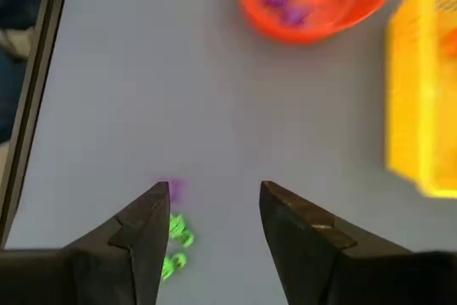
**How far off is the yellow basket seen at (424, 71) from whoever took this picture (centimeters)? Round it. Spell it out.**
Seventeen centimetres.

**What's the distance between the gripper's fingertips and the red basket seen at (336, 15) (centimeters)? Round it. Spell it out.**
Twenty-one centimetres.

**Sideways distance, fingertips to the yellow basket seen at (424, 71) (centimeters)? Round it. Spell it out.**
Right fourteen centimetres.

